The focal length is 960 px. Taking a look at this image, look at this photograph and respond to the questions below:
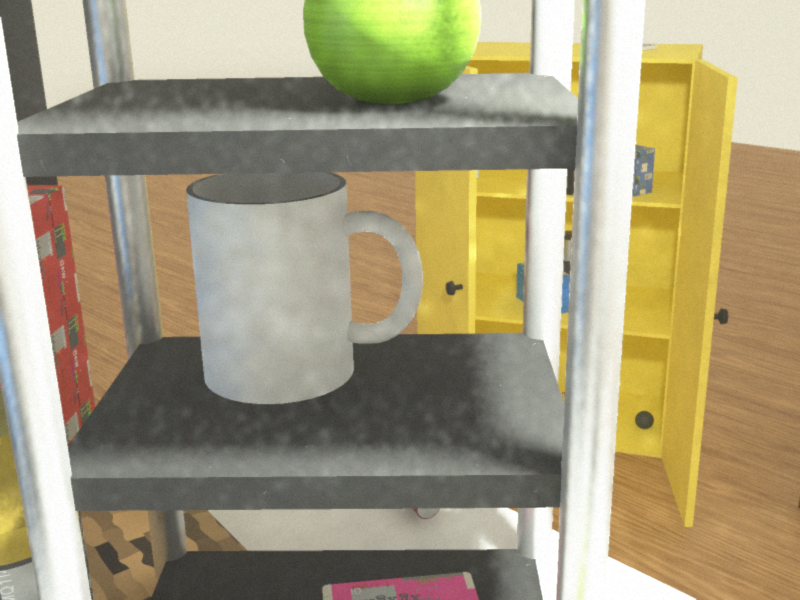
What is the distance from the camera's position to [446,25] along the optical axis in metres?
0.359

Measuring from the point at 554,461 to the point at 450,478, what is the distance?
0.045 metres

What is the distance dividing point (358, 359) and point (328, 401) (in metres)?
0.050

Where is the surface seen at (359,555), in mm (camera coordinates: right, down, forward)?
(-24, 154, 576)

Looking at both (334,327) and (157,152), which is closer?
(157,152)

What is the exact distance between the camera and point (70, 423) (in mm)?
694

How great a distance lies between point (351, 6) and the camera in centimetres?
35.4

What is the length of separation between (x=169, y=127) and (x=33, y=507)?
163 mm

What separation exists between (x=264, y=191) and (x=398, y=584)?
23.6 cm

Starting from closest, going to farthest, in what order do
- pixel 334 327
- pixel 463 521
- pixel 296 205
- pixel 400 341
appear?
pixel 296 205 → pixel 334 327 → pixel 400 341 → pixel 463 521

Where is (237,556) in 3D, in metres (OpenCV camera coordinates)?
(-0.098, 0.155, 0.577)

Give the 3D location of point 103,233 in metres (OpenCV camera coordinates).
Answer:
(-1.121, -0.251, 3.617)

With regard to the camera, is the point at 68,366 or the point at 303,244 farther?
the point at 68,366

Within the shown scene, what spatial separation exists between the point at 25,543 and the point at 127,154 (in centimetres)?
20.1

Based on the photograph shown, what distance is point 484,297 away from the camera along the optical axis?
6.857ft

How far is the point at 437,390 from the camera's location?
46.3 centimetres

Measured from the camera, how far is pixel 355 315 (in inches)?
108.51

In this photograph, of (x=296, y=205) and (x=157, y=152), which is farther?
(x=296, y=205)

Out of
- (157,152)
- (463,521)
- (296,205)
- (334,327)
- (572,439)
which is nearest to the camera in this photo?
(157,152)

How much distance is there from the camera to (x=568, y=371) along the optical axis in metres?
0.369

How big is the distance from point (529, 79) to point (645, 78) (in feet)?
5.346

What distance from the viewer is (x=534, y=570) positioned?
0.559m

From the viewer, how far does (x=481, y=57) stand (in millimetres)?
1804
